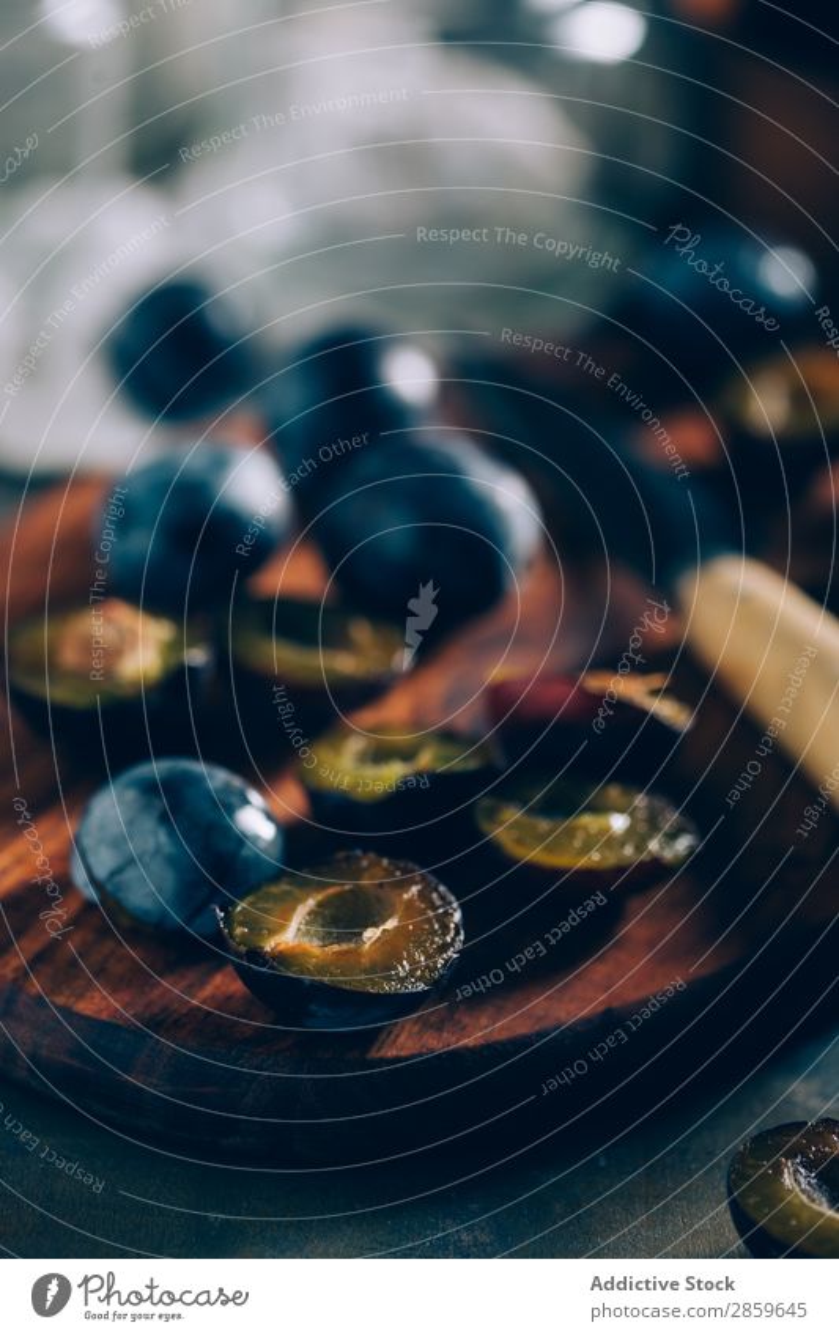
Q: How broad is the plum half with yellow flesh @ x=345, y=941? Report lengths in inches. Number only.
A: 1.6
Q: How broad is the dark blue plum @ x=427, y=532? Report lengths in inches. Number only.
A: 1.6
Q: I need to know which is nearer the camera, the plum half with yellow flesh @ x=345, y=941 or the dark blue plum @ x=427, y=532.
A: plum half with yellow flesh
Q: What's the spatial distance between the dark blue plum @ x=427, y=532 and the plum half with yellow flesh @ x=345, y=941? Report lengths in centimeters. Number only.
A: 11.5
